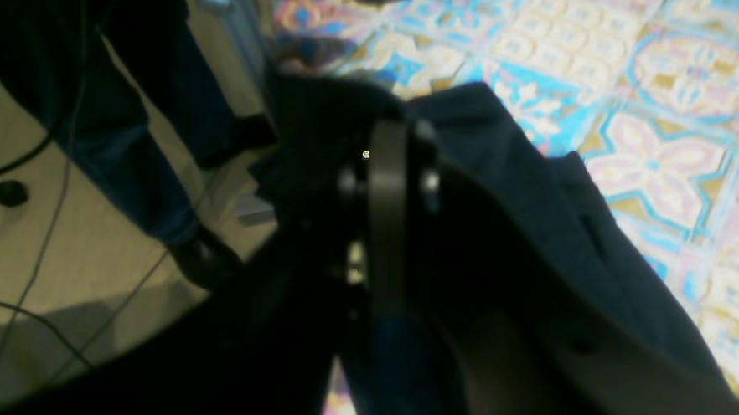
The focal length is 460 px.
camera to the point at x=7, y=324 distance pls The depth of the point at x=7, y=324 is 1232 mm.
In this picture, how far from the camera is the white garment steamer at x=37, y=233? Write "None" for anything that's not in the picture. None
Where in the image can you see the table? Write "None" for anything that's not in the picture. x=699, y=84
